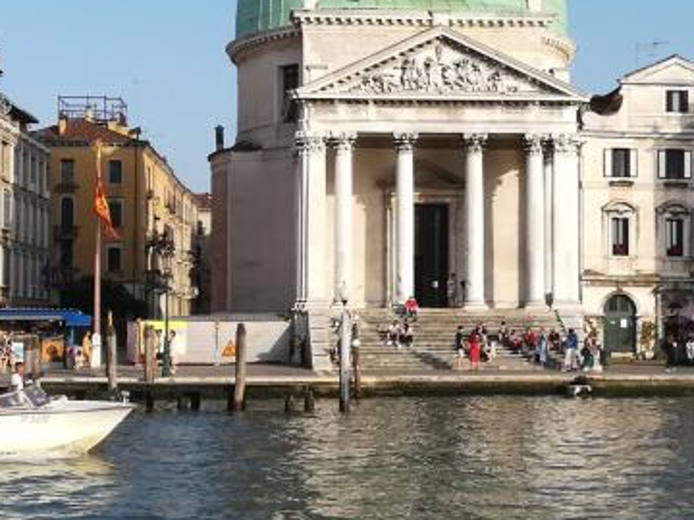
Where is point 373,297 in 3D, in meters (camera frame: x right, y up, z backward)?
(0.95, -1.37, -58.01)

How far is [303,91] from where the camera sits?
174ft

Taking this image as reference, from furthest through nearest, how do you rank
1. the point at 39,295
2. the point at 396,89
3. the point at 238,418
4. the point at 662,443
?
the point at 39,295
the point at 396,89
the point at 238,418
the point at 662,443

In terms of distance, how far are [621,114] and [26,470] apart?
39.0 m

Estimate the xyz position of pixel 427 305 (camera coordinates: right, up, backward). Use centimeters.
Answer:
(297, -168, -5878)

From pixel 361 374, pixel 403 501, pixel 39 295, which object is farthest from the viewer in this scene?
pixel 39 295

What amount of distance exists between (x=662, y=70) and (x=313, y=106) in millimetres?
15409

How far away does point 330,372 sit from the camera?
46420 mm

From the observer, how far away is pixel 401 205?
5363 cm

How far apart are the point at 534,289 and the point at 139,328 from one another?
43.4 feet

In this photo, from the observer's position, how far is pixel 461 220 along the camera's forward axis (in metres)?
58.0

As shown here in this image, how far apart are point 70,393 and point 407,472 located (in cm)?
1783

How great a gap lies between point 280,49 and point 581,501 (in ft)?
137

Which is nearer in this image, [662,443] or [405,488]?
[405,488]

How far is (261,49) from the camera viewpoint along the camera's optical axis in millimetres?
62568

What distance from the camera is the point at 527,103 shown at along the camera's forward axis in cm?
5315

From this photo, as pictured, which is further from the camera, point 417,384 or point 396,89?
point 396,89

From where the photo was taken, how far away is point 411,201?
177 feet

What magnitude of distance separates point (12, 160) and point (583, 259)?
84.5 feet

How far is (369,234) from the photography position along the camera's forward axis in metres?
58.0

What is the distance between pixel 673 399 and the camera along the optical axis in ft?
142

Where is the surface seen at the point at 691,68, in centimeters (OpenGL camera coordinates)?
(1333, 743, -6119)

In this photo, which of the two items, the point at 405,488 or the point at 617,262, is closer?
the point at 405,488
